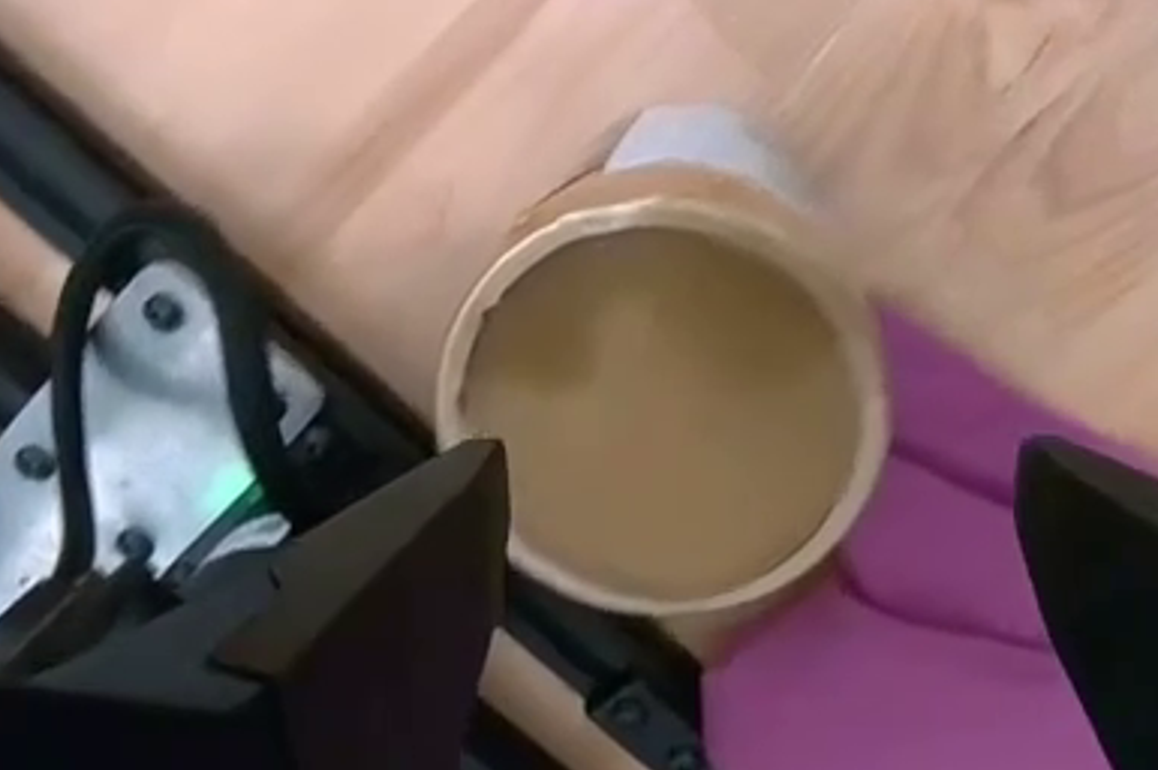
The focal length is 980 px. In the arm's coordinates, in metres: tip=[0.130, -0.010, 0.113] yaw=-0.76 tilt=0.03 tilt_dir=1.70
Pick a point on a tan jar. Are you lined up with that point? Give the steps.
Tan jar: at (666, 431)
Where the gripper would land: (741, 419)
Error right in the image: about -0.010 m
Error up in the image: about -0.003 m
Image right, in the arm's axes = (cos(yaw), sin(yaw)) = (cos(-0.76), sin(-0.76)) = (0.725, -0.689)
Image up, in the arm's axes = (-sin(yaw), cos(yaw)) = (0.689, 0.725)
Move = error right * image right + error up * image up = -0.010 * (0.725, -0.689) + (-0.003) * (0.689, 0.725) = (-0.009, 0.005) m
New position = tip + move = (0.130, -0.010) + (-0.009, 0.005) = (0.121, -0.005) m
Distance to move = sqrt((-0.009)^2 + 0.005^2) = 0.010 m
Lined up (within 0.02 m)? 0.010 < 0.02, so yes
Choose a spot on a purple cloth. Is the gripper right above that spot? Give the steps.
Purple cloth: at (954, 711)
Where the gripper would land: (741, 419)
Error right in the image: about 0.056 m
Error up in the image: about -0.108 m
Image right, in the arm's axes = (cos(yaw), sin(yaw)) = (cos(-0.76), sin(-0.76)) = (0.725, -0.689)
Image up, in the arm's axes = (-sin(yaw), cos(yaw)) = (0.689, 0.725)
Move = error right * image right + error up * image up = 0.056 * (0.725, -0.689) + (-0.108) * (0.689, 0.725) = (-0.034, -0.117) m
New position = tip + move = (0.130, -0.010) + (-0.034, -0.117) = (0.096, -0.127) m
Distance to move = sqrt((-0.034)^2 + (-0.117)^2) = 0.122 m
Lined up (within 0.02 m)? 0.122 >= 0.02, so no
